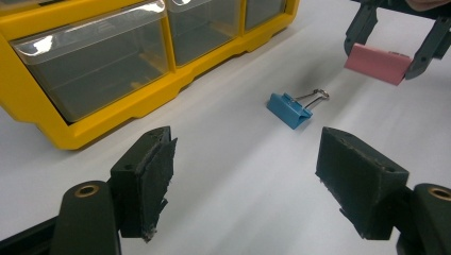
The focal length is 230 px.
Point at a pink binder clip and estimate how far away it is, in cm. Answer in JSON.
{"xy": [378, 64], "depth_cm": 17.8}
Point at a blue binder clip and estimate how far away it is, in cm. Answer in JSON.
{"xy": [289, 109], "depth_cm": 24.4}
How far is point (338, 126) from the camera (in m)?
0.251
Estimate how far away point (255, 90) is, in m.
0.288
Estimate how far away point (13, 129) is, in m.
0.238
